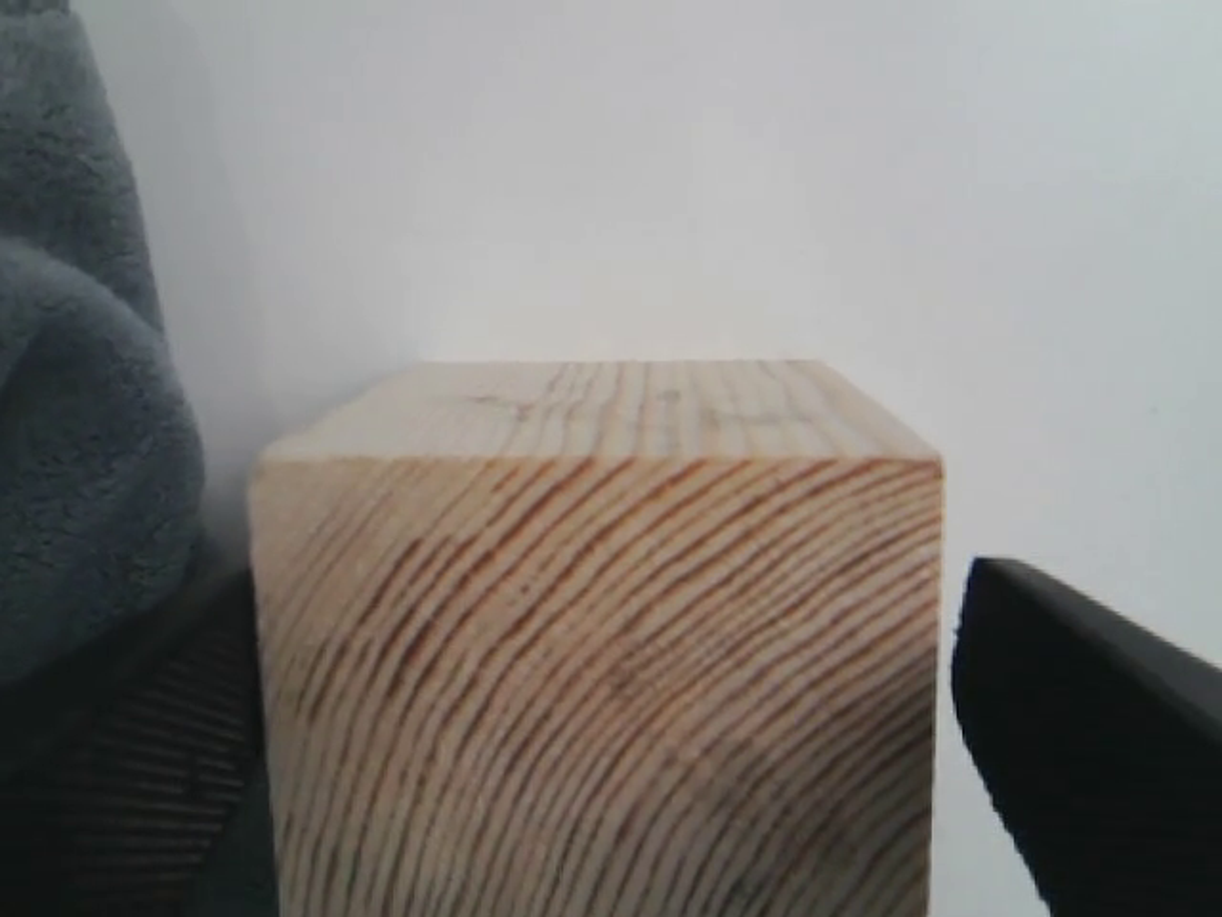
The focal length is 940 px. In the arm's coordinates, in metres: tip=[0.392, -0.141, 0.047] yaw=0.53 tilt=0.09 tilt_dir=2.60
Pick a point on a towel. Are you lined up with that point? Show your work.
Towel: at (100, 440)
Going straight down, the gripper lands at: (620, 666)
Offset right in the image ≈ -0.086 m
Offset up in the image ≈ 0.018 m
Image right, in the arm's axes = (cos(yaw), sin(yaw)) = (cos(0.53), sin(0.53)) = (0.863, 0.506)
Image up, in the arm's axes = (-sin(yaw), cos(yaw)) = (-0.506, 0.863)
Move = offset right × image right + offset up × image up = -0.086 × (0.863, 0.506) + 0.018 × (-0.506, 0.863) = (-0.083, -0.028) m
Target = tip + move = (0.392, -0.141) + (-0.083, -0.028) = (0.309, -0.169) m
Distance to move = √((-0.083)² + (-0.028)²) = 0.088 m
Lined up (within 0.02 m)? 0.088 ≥ 0.02, so no
